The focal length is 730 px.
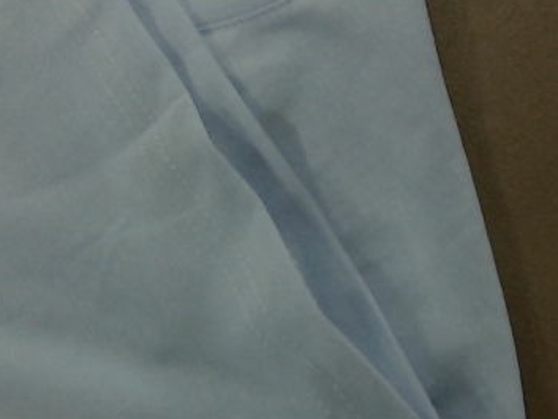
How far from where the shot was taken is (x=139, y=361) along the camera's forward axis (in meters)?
0.198

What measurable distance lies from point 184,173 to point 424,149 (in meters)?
0.066

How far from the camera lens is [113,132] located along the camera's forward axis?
20.9cm

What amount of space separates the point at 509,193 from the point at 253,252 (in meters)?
0.065

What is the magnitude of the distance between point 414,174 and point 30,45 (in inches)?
4.99

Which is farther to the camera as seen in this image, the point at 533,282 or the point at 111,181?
the point at 111,181

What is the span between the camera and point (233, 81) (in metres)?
0.196

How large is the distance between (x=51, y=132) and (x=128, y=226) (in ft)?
0.132

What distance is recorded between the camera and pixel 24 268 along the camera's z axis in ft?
0.710

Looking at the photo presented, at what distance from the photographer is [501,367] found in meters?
0.161

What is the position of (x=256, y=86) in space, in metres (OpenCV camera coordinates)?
(-0.006, -0.033, 0.193)

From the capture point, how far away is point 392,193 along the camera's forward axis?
0.573 feet

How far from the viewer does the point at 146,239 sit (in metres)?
0.201

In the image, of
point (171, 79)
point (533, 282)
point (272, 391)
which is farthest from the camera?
point (171, 79)

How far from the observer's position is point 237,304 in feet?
0.618

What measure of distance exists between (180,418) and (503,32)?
0.125 meters

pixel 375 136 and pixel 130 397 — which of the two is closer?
pixel 375 136

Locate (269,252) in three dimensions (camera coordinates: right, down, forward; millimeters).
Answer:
(-2, 11, 186)

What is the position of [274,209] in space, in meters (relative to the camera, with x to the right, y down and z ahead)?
(-0.001, 0.000, 0.187)

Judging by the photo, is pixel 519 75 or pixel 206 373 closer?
pixel 519 75

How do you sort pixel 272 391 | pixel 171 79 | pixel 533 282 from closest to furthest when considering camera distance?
1. pixel 533 282
2. pixel 272 391
3. pixel 171 79

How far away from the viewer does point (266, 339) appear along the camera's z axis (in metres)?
0.184
